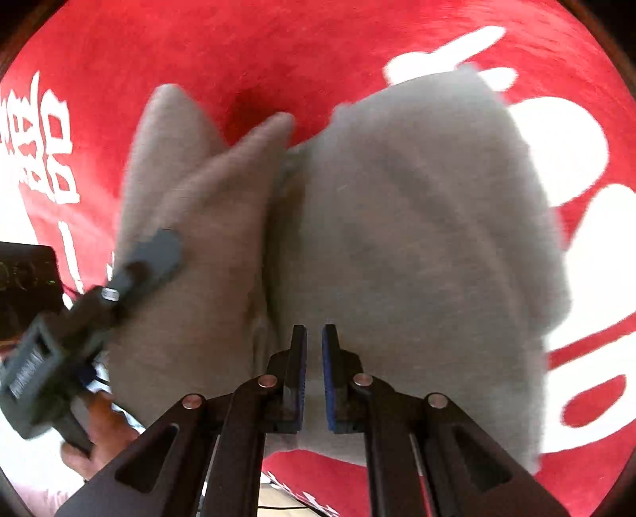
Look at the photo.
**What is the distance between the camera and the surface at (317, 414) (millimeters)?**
Approximately 125 mm.

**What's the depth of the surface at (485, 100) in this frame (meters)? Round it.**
Approximately 0.09 m.

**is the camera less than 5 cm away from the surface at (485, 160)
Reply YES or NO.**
NO.

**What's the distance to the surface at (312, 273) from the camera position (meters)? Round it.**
Approximately 0.14 m.

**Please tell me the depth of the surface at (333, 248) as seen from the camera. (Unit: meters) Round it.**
Approximately 0.13 m.

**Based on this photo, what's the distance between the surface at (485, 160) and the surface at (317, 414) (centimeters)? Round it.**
Approximately 17 cm.

